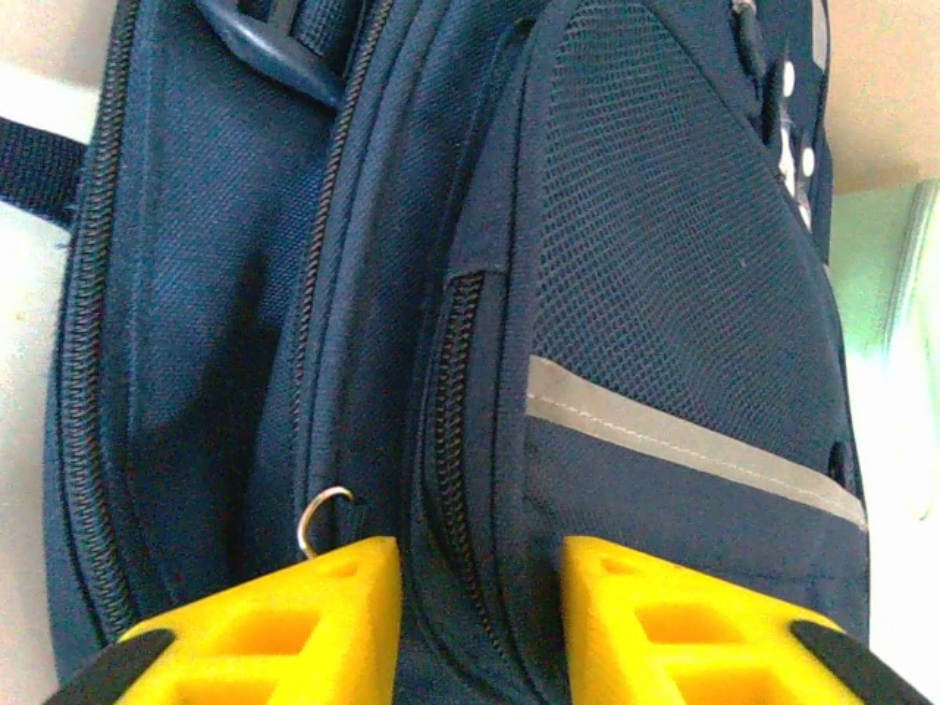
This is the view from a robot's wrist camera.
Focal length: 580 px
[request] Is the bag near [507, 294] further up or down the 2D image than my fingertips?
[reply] The bag near [507, 294] is further up in the 2D image.
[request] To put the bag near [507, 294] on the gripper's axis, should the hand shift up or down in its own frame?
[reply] You'd move up.
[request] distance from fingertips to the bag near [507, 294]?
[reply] Distance from the fingertips to the bag: 5 cm.
